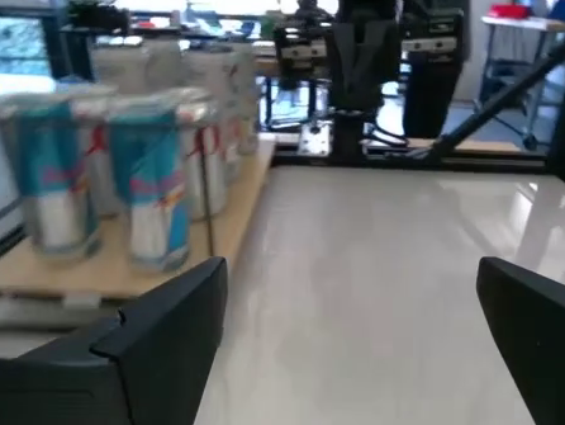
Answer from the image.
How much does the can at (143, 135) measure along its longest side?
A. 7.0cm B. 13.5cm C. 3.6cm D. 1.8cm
B.
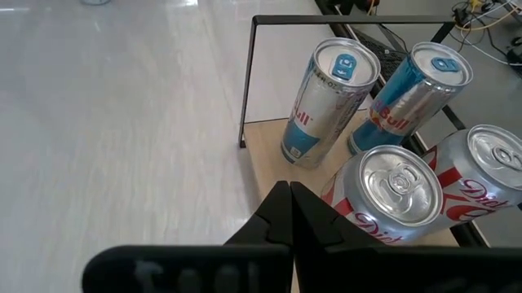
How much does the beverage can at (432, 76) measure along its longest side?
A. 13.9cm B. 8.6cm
A.
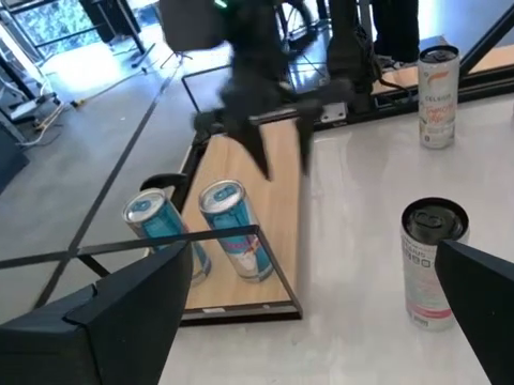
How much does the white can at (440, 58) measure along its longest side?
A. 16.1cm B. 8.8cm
A.
